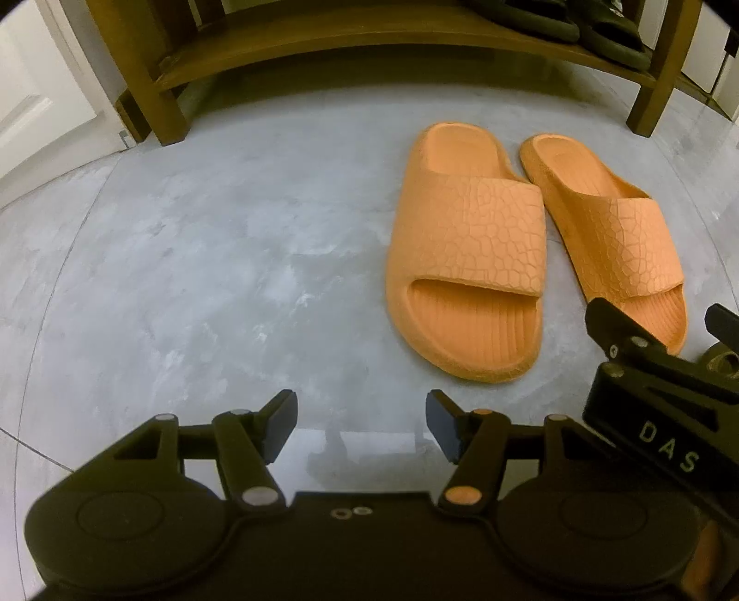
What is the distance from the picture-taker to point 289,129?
350 mm

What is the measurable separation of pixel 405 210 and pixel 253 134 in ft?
0.794

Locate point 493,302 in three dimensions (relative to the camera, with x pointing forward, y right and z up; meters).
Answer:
(0.209, 0.081, 0.011)

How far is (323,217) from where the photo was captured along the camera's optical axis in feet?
0.942

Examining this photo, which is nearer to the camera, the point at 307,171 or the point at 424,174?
the point at 424,174

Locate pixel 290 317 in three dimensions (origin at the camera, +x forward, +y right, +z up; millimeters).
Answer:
(250, -56, 2)

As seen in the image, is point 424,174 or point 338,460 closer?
point 338,460

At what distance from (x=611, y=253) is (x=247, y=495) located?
0.259 metres

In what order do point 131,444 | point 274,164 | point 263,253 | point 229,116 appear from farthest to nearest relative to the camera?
point 229,116
point 274,164
point 263,253
point 131,444

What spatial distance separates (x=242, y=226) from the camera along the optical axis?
292 millimetres

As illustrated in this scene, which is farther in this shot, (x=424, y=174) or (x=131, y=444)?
(x=424, y=174)

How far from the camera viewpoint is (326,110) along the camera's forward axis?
0.362m

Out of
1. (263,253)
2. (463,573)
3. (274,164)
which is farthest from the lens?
(274,164)

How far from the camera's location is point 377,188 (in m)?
0.297

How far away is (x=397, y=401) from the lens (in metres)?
0.219

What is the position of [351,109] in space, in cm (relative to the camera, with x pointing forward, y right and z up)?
(35.8, -1.8, 25.1)

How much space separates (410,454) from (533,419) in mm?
85

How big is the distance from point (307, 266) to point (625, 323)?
22.2 centimetres

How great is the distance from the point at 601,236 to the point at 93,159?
2.263ft

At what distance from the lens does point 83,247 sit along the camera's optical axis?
315 mm

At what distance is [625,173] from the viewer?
29.5cm

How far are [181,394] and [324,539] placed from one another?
22.5 centimetres

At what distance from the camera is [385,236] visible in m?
0.274
